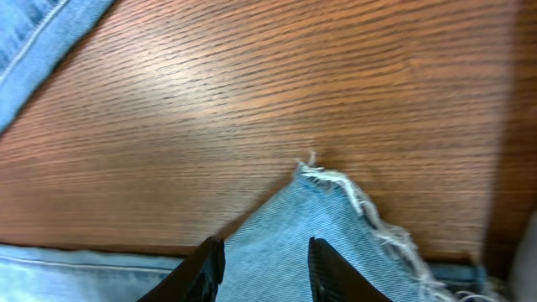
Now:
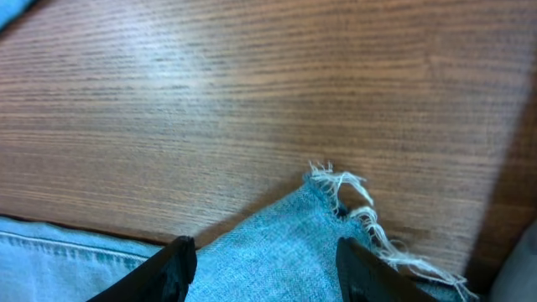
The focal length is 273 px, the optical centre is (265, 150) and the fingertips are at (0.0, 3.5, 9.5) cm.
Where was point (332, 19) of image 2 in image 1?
[313, 40]
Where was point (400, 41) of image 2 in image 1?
[379, 50]
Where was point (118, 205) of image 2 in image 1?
[148, 229]
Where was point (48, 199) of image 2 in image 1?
[89, 232]
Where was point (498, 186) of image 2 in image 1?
[499, 173]
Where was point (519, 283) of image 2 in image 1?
[533, 267]
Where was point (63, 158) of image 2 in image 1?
[97, 195]
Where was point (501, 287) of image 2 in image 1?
[517, 273]
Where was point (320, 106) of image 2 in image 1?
[315, 119]
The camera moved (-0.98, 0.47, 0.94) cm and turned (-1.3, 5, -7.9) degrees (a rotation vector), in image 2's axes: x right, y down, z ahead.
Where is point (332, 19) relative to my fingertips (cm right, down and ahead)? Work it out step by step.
In image 1: (313, 40)
Lens distortion: small
Corrected for the turn = (313, 40) rotated by (1.3, -5, 7.9) degrees = (304, 40)
Shift in x = 304 - 332 = -28 px
Pixels from centre = 304 - 265 = 39 px
Depth = (focal length * move right - pixels from centre * move ahead) / shift = (273 * (-0.98) - 39 * 0.94) / (-28) = (-267.54 - 36.66) / (-28) = -304.2 / (-28) = 10.9 cm
Right of the camera = (x - centre x) * depth / focal length = (332 - 265) * 10.9 / 273 = 2.7 cm
Down from the camera = (y - centre y) * depth / focal length = (19 - 150) * 10.9 / 273 = -5.2 cm
Offset = (right, down, depth) - fingertips = (2.7, -5.2, 10.9) - (0.0, 3.5, 9.5) = (2.7, -8.7, 1.4) cm
Between the fingers? no
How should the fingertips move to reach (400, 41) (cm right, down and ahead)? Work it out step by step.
In image 1: (379, 50)
Lens distortion: small
Corrected for the turn = (379, 50) rotated by (1.3, -5, 7.9) degrees = (365, 61)
Shift in x = 365 - 400 = -35 px
Pixels from centre = 365 - 265 = 100 px
Depth = (focal length * move right - pixels from centre * move ahead) / shift = (273 * (-0.98) - 100 * 0.94) / (-35) = (-267.54 - 94) / (-35) = -361.54 / (-35) = 10.3 cm
Right of the camera = (x - centre x) * depth / focal length = (400 - 265) * 10.3 / 273 = 5.1 cm
Down from the camera = (y - centre y) * depth / focal length = (41 - 150) * 10.3 / 273 = -4.1 cm
Offset = (right, down, depth) - fingertips = (5.1, -4.1, 10.3) - (0.0, 3.5, 9.5) = (5.1, -7.6, 0.8) cm
Between the fingers? no
